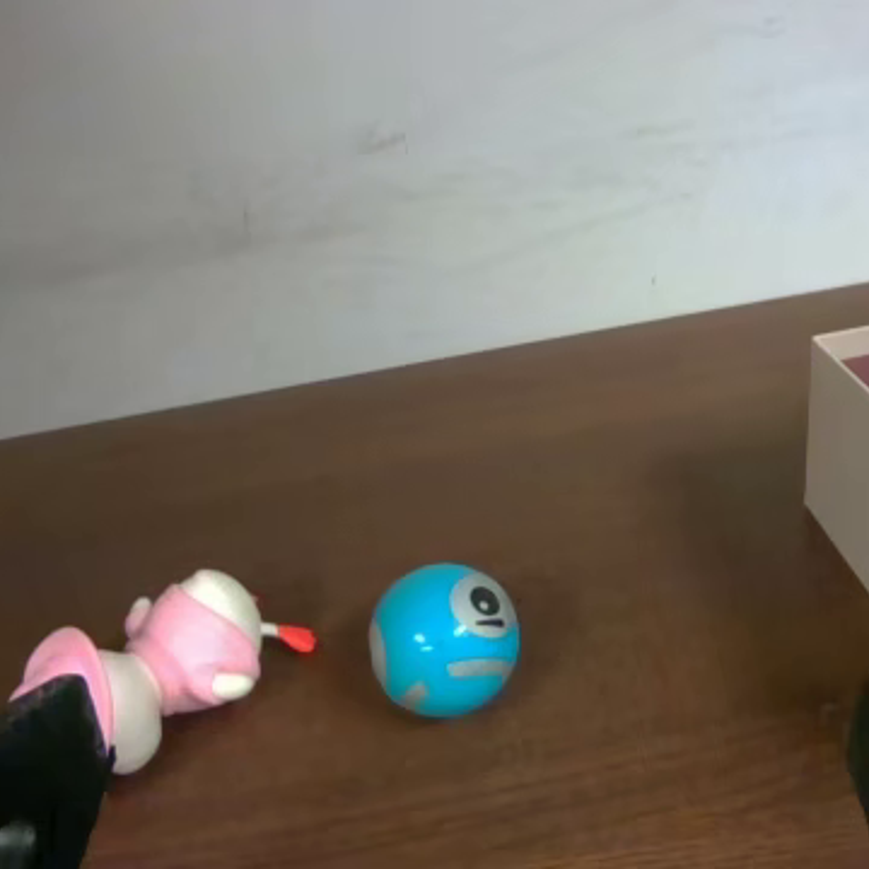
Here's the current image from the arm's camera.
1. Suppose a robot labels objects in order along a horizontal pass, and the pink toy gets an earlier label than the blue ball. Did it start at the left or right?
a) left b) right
a)
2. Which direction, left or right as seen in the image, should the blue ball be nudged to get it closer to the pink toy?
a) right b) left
b)
